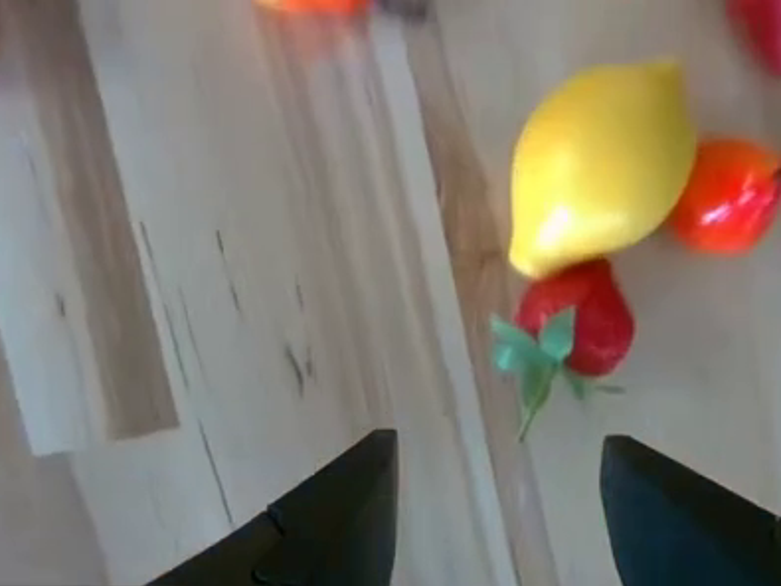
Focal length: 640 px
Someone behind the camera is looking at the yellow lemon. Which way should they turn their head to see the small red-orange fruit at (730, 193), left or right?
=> Right.
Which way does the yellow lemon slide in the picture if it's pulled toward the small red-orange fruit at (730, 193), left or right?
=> Right.
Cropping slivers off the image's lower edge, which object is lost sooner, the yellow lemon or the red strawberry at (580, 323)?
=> The red strawberry.
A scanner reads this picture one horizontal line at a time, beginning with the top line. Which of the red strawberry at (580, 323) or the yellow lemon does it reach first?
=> The yellow lemon.
